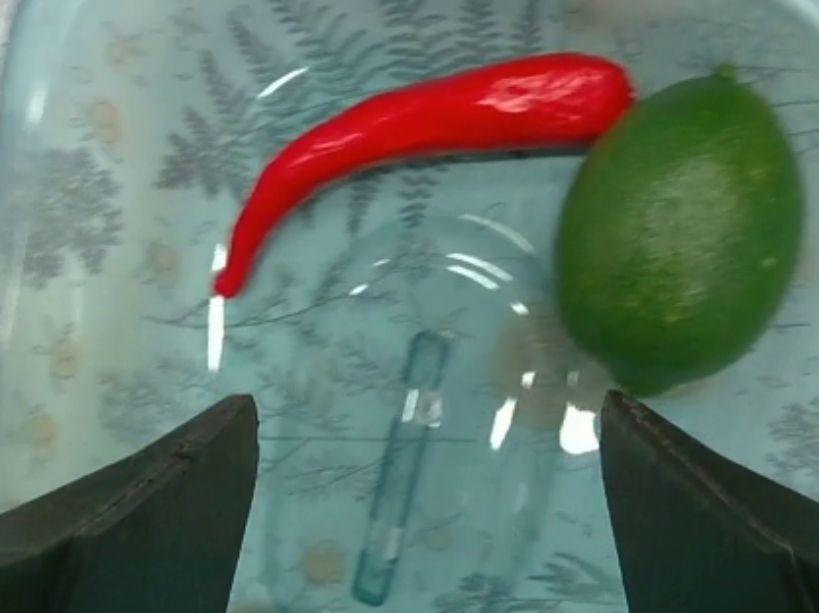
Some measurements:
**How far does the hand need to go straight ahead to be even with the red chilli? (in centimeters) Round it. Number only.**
12

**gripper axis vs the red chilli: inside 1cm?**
no

